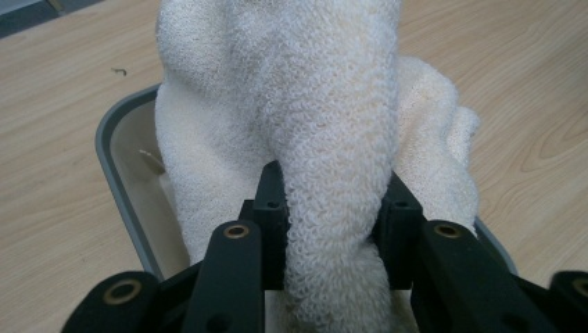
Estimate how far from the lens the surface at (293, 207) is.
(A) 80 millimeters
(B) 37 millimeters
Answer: A
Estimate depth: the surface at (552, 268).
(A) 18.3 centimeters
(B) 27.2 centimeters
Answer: B
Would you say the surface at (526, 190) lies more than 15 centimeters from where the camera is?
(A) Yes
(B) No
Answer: A
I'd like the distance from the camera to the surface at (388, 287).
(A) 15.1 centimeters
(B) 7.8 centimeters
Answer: B
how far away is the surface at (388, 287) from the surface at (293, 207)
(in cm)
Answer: 3.2 centimeters
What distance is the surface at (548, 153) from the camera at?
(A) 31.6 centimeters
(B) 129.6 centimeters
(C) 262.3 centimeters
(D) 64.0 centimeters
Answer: A
